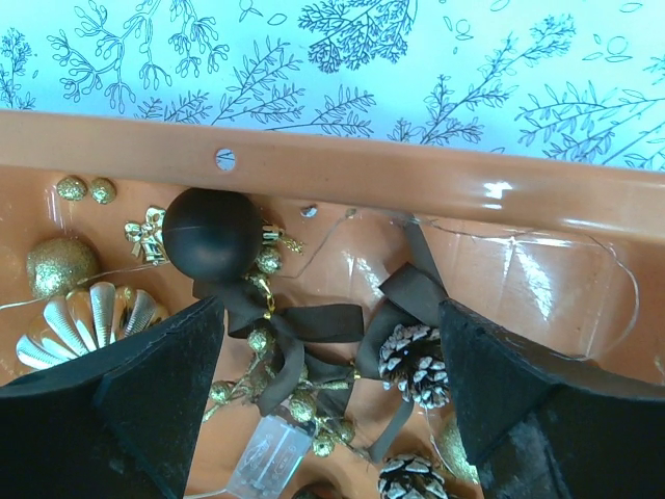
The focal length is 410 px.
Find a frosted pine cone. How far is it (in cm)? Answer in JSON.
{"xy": [411, 364], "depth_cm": 19.4}
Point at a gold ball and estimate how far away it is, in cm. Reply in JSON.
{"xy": [60, 262], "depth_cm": 21.9}
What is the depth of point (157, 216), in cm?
22.5
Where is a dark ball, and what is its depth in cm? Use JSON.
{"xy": [213, 228], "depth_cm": 17.6}
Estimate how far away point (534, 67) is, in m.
0.18
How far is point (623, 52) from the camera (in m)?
0.17
